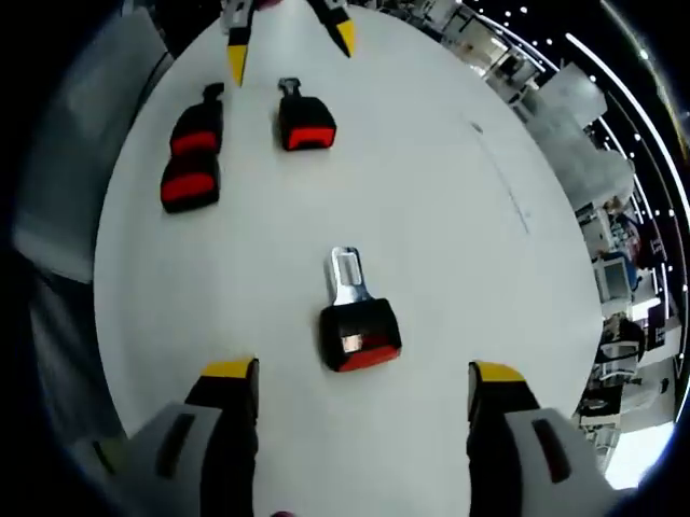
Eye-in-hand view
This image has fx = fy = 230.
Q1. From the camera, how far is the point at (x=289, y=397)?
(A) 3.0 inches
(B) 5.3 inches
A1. (B) 5.3 inches

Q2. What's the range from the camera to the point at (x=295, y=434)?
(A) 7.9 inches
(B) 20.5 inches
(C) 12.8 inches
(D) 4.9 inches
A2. (D) 4.9 inches

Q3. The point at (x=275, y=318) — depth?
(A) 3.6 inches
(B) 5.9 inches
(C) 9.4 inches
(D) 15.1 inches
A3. (B) 5.9 inches

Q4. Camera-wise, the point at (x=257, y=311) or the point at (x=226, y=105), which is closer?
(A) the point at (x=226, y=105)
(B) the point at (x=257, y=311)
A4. (B) the point at (x=257, y=311)

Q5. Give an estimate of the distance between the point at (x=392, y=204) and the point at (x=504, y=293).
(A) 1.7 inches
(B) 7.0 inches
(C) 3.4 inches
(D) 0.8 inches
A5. (B) 7.0 inches

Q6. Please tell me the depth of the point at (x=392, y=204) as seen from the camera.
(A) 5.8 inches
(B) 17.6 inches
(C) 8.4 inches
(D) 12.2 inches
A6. (C) 8.4 inches

